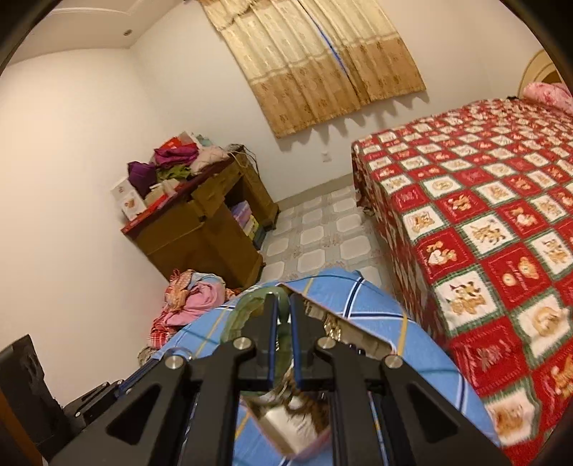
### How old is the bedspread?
I can't tell the bedspread's age from a photo.

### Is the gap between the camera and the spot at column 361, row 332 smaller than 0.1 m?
no

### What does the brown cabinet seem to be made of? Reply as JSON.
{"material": "wood"}

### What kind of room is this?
It looks like a bedroom with a tiled floor.

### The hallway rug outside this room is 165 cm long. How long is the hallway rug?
165 cm

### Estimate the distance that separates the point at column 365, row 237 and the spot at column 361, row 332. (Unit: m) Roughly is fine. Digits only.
1.2

